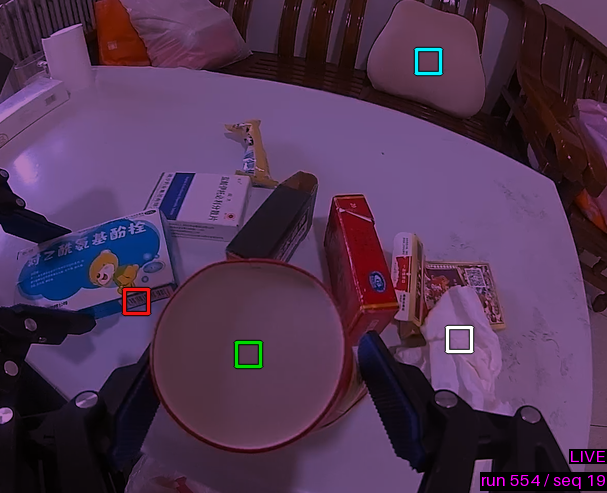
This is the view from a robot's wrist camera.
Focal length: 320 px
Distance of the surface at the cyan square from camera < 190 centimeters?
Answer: Yep
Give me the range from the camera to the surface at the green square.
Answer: About 7.2 centimeters
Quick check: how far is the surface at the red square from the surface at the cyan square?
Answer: About 108.6 centimeters
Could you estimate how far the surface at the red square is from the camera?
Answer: About 15.6 centimeters
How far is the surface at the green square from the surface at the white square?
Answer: About 15.4 centimeters
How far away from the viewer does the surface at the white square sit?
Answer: About 17.4 centimeters
